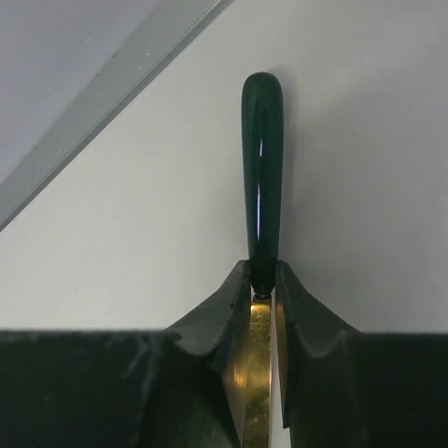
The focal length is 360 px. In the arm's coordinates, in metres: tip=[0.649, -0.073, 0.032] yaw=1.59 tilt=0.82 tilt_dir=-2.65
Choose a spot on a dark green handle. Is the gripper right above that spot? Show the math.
Dark green handle: at (262, 93)
Spot straight below the gripper: (263, 269)
Error right in the picture ≈ 0.006 m
Error up in the picture ≈ 0.066 m
Picture right, in the arm's axes = (cos(yaw), sin(yaw)) = (cos(1.59), sin(1.59)) = (-0.019, 1.000)
Picture up, in the arm's axes = (-sin(yaw), cos(yaw)) = (-1.000, -0.019)
Move = error right × picture right + error up × picture up = 0.006 × (-0.019, 1.000) + 0.066 × (-1.000, -0.019) = (-0.066, 0.005) m
Goal = tip + move = (0.649, -0.073) + (-0.066, 0.005) = (0.583, -0.068) m
Distance to move = √((-0.066)² + 0.005²) = 0.066 m
Lined up (within 0.02 m)? 0.066 ≥ 0.02, so no
